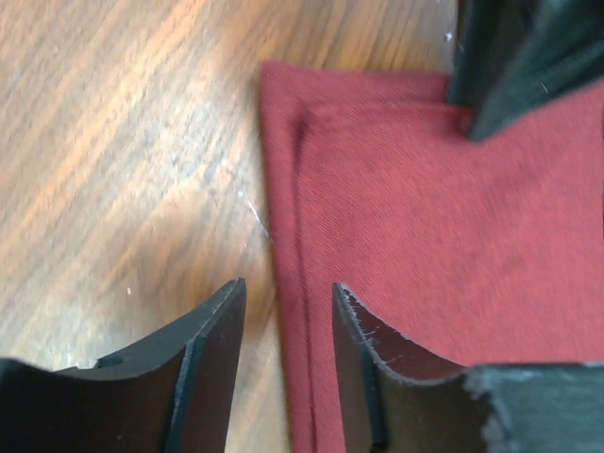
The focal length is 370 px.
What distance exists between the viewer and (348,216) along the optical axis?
19.3cm

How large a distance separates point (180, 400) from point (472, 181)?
202 millimetres

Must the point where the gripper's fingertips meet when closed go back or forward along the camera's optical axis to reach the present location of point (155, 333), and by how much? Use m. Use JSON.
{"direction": "back", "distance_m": 0.057}

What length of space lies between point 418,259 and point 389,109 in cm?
8.5

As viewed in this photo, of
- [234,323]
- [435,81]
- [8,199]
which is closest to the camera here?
[234,323]

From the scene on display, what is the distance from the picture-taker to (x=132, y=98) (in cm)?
16.1

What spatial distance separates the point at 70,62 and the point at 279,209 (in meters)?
0.11

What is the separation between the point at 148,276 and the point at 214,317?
7.7 cm

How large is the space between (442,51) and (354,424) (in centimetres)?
21.1

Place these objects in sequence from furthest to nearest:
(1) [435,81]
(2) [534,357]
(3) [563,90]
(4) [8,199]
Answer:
(2) [534,357] → (1) [435,81] → (3) [563,90] → (4) [8,199]

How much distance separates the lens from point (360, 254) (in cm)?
19.6

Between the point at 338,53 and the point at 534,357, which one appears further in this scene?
the point at 534,357

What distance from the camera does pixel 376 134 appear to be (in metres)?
0.20

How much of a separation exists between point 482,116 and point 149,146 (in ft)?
0.53

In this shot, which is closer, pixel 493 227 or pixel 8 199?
pixel 8 199

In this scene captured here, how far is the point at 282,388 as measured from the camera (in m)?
0.19

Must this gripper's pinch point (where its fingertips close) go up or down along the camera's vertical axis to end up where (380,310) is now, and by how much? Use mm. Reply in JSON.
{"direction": "down", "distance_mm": 19}

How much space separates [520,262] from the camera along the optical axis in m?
0.23

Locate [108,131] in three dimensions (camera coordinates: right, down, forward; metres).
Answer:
(-0.087, -0.042, 0.158)

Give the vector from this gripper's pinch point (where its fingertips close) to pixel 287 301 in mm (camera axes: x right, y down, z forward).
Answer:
(-2, 11, 35)

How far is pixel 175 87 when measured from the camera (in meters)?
0.17

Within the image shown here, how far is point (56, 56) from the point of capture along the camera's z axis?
151 millimetres

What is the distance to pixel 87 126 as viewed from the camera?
155 millimetres

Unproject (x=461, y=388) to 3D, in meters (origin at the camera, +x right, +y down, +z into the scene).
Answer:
(0.015, 0.016, 0.036)

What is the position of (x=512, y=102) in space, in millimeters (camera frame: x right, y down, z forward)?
(98, -61, 174)

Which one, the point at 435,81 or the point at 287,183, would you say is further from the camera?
the point at 435,81

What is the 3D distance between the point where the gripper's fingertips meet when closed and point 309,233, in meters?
0.04
